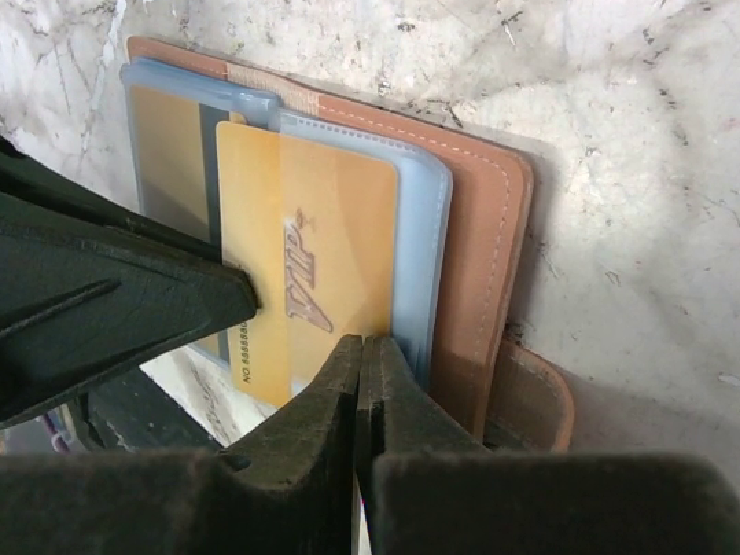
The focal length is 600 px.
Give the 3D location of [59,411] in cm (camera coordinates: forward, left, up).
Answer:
(47.1, 24.0, -10.4)

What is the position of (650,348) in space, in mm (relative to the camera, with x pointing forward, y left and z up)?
(104, -50, -13)

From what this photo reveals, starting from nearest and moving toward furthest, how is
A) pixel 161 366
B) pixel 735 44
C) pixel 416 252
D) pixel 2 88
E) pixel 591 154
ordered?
1. pixel 735 44
2. pixel 591 154
3. pixel 416 252
4. pixel 161 366
5. pixel 2 88

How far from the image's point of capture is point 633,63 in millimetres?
92

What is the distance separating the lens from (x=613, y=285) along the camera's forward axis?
105 mm

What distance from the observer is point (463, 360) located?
0.133 metres

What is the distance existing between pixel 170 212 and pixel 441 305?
10.4 cm

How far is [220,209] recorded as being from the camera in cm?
17.4

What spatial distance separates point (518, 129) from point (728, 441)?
0.066 metres

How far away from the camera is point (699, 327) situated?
96mm

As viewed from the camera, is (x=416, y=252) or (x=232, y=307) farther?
(x=232, y=307)

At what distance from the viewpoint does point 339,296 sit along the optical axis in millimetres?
153

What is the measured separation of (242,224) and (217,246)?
1.8cm

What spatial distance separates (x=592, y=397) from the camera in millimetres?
116

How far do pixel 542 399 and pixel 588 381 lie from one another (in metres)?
0.011

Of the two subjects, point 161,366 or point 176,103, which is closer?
point 176,103

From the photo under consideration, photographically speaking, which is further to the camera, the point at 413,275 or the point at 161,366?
the point at 161,366

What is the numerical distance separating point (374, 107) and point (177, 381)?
0.616 ft

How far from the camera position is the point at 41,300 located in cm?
15.9

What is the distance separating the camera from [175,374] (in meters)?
0.275

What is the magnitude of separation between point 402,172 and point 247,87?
2.29 inches

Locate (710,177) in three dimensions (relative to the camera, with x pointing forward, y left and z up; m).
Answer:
(0.089, -0.052, 0.015)

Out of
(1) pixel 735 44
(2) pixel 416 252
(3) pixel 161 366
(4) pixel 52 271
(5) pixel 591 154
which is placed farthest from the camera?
(3) pixel 161 366
